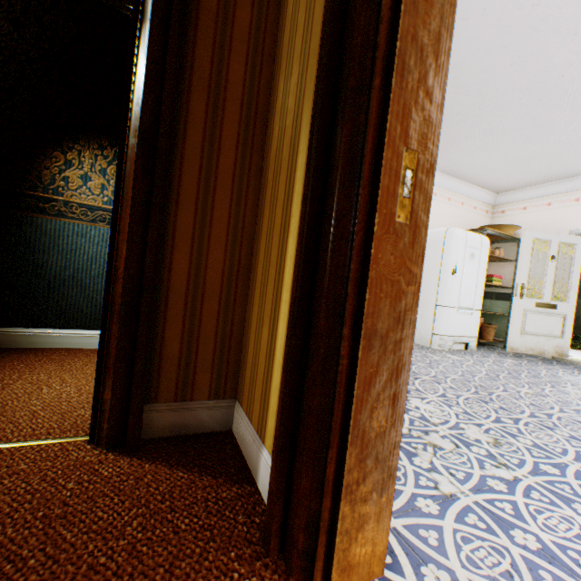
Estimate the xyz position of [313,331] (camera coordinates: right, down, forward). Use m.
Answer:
(0.06, 0.11, 0.80)

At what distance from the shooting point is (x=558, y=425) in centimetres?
210

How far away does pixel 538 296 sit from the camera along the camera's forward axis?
16.5 ft

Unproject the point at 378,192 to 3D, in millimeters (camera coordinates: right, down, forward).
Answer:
(219, -246, 727)

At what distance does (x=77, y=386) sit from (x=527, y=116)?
5.42 meters

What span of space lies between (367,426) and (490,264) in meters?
6.98

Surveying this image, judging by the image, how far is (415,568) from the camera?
854 mm

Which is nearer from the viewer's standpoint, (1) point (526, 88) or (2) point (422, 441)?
(2) point (422, 441)

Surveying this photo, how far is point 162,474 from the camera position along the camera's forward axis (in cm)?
112

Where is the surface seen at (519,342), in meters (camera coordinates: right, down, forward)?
(3.94, 0.90, 4.99)

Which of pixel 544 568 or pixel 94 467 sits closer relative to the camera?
pixel 544 568

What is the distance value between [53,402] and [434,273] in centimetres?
508

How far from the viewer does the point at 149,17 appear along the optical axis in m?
1.19

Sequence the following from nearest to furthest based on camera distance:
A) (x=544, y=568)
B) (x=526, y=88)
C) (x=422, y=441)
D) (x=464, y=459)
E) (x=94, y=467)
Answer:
(x=544, y=568), (x=94, y=467), (x=464, y=459), (x=422, y=441), (x=526, y=88)

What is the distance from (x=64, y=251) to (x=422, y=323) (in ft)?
16.5

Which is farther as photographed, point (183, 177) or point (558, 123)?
point (558, 123)

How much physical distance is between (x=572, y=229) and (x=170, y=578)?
7071 millimetres

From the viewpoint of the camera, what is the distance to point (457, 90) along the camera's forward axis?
131 inches

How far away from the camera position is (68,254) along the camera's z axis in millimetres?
2523

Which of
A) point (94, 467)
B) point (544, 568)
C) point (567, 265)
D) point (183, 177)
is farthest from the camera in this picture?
point (567, 265)

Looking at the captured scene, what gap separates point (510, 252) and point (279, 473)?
698 cm

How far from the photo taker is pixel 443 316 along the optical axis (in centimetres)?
477

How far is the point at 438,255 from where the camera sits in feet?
16.0
